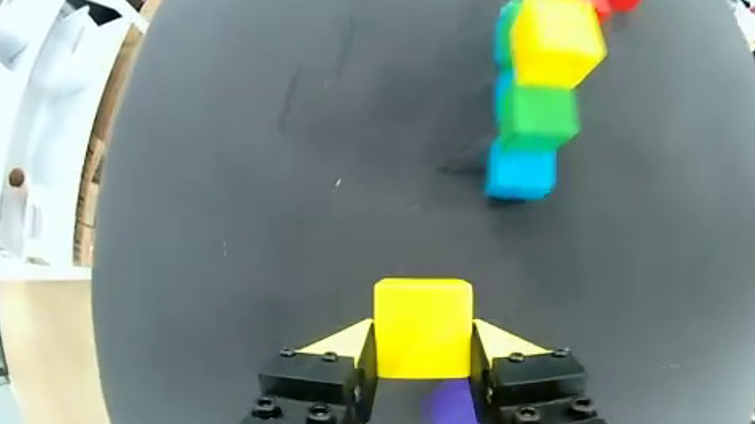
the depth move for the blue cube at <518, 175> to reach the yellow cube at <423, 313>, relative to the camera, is closer
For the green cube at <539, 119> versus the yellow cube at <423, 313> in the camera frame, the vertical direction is up.
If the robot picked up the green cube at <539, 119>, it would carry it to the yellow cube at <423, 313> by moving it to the left in the frame.
